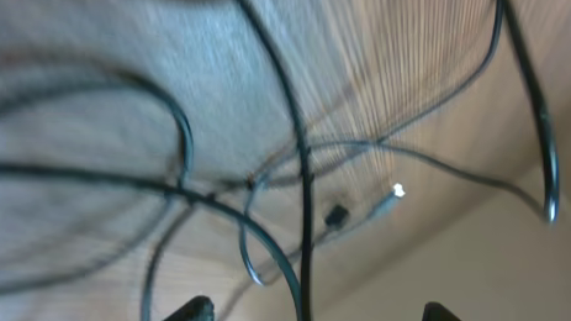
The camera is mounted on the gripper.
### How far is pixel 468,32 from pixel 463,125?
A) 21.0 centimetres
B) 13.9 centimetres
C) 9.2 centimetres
B

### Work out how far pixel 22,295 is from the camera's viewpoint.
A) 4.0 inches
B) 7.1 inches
B

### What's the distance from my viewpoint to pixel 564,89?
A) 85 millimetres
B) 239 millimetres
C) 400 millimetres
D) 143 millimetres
C

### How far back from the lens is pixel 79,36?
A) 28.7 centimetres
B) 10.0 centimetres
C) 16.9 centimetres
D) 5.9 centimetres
B

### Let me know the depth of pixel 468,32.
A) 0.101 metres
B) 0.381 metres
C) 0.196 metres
C

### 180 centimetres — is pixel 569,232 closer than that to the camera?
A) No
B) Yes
B

